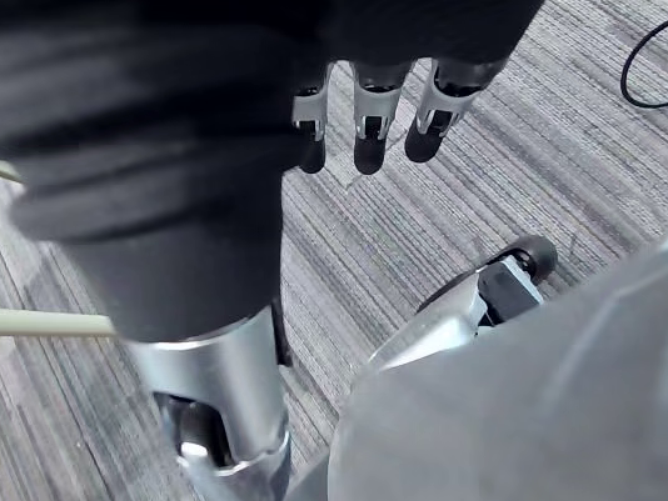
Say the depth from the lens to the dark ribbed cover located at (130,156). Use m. The z-distance from the camera to the dark ribbed cover located at (130,156) is 0.046 m.
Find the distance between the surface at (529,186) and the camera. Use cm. From the lens, the surface at (529,186) is about 49.0 cm away.
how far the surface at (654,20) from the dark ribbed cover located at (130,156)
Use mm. The Euclidean distance from the surface at (654,20) to the dark ribbed cover located at (130,156) measures 660 mm.
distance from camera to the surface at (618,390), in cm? The surface at (618,390) sits 11.1 cm from the camera.
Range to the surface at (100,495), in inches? The range from the camera to the surface at (100,495) is 23.1 in.
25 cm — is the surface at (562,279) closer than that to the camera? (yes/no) no
